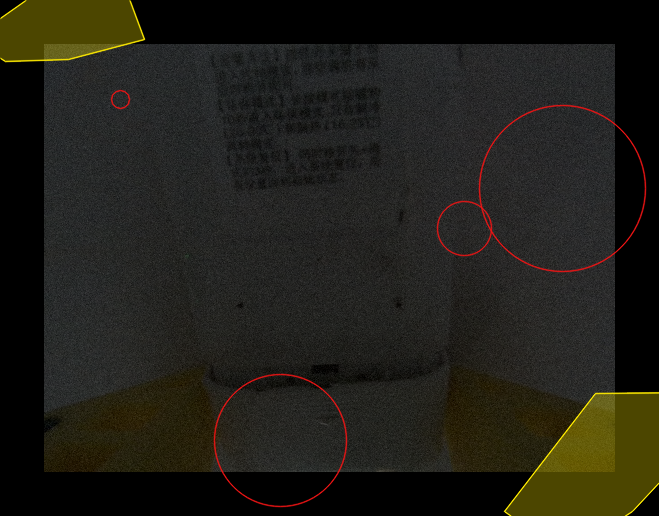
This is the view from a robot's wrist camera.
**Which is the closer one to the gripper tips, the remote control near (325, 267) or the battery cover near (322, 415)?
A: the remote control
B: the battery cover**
B

